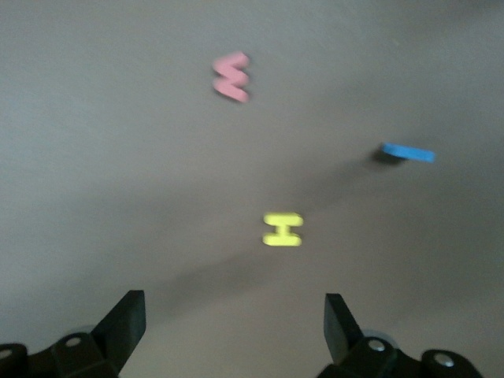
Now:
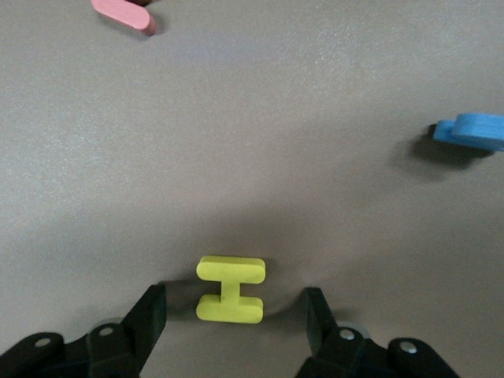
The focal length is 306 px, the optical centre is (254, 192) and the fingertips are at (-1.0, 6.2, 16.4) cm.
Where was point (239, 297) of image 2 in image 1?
[287, 232]
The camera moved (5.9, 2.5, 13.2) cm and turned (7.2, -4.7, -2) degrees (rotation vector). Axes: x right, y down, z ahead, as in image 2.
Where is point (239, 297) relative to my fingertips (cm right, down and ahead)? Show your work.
Same point in image 1: (287, 232)
Lens distortion: small
Corrected for the turn = (287, 232) rotated by (-7.2, 4.7, 2) degrees = (312, 274)
Disparity in x = 312 - 239 = 73 px
Pixels from centre = 312 - 254 = 58 px
Depth = (focal length * move right - pixels from centre * move ahead) / disparity = (306 * 5.9 - 58 * 13.2) / 73 = (1805.4 - 765.6) / 73 = 1039.8 / 73 = 14.2 cm
Right of the camera = (x - centre x) * depth / focal length = (239 - 254) * 14.2 / 306 = -0.7 cm
Down from the camera = (y - centre y) * depth / focal length = (297 - 192) * 14.2 / 306 = 4.9 cm
Offset = (right, down, depth) - fingertips = (-0.7, 4.9, 14.2) - (-1.0, 6.2, 16.4) = (0.3, -1.3, -2.2) cm
Would closing now pinch that exact spot? maybe
